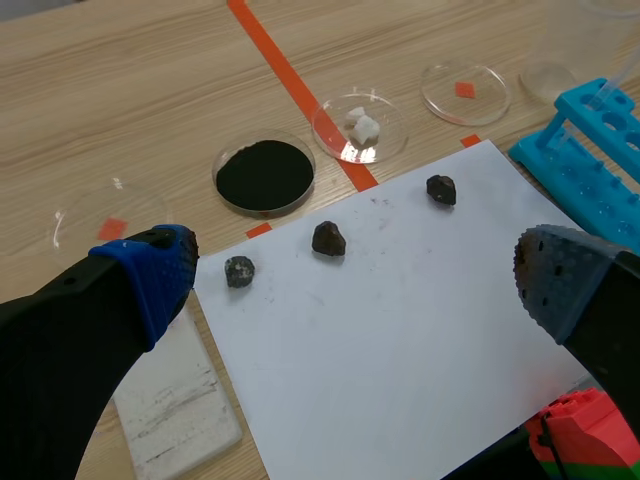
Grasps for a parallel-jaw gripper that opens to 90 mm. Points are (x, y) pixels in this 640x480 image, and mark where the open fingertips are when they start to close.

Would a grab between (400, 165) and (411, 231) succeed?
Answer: No

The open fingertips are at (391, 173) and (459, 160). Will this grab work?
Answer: No

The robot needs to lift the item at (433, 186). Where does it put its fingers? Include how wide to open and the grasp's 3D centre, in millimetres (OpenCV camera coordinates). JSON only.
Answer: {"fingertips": [[433, 163], [451, 229]], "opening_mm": 69, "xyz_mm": [101, -45, 336]}

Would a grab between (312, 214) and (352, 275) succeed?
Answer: Yes

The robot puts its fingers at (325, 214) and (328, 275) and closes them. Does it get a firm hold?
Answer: Yes

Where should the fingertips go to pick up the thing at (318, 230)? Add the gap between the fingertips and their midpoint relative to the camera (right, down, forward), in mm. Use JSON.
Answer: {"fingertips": [[299, 241], [358, 245]], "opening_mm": 47, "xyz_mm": [4, -3, 311]}

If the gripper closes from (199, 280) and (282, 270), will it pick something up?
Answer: Yes

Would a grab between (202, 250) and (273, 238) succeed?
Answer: No

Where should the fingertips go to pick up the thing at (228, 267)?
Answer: [[213, 287], [269, 265]]

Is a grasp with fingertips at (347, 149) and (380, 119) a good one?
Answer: Yes

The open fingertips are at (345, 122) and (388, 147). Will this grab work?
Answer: No

